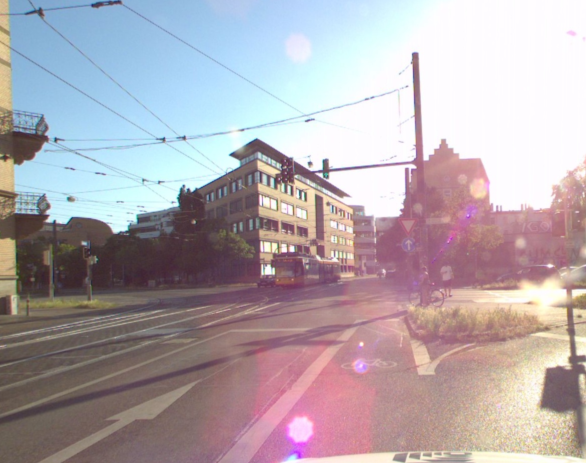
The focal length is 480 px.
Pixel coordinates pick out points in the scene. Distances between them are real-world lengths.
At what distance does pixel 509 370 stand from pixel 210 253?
6462cm

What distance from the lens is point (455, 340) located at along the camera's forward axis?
9015 millimetres

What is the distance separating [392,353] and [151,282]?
3072 inches

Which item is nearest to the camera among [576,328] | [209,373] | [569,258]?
[209,373]

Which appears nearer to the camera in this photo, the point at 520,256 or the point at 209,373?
the point at 209,373

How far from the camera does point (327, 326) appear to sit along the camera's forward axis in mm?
12718

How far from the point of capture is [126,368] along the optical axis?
8155 mm

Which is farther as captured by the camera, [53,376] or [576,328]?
[576,328]

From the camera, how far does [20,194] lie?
25.3 metres

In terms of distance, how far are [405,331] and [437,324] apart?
1017 millimetres

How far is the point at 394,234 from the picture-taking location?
54.2 meters

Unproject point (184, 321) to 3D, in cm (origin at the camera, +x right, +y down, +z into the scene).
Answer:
(-312, 279, 1633)

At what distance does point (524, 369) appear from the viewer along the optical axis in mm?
6197

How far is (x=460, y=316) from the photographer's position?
10340 millimetres

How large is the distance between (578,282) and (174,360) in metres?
24.2

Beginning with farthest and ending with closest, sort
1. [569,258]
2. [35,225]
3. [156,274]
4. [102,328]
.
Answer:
[156,274] → [569,258] → [35,225] → [102,328]

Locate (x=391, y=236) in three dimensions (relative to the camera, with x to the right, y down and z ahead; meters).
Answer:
(11.25, 0.49, 53.79)

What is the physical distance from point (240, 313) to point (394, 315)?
593 cm

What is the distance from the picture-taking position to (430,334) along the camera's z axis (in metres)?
9.95

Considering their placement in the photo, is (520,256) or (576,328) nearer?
(576,328)

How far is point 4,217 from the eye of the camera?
963 inches

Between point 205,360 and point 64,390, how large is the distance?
7.30ft

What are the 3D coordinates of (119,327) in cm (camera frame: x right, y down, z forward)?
(-456, 271, 1525)
